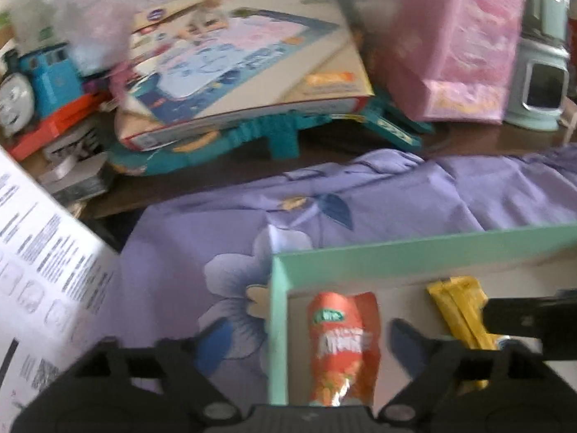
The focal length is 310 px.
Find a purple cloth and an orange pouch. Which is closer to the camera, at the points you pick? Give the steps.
Purple cloth: at (196, 257), depth ≈ 30.7 cm
Orange pouch: at (343, 325), depth ≈ 22.6 cm
Compare the depths: 22.6 < 30.7
Answer: orange pouch
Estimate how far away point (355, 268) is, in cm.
23.8
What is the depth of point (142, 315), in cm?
26.7
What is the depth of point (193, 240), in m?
0.322
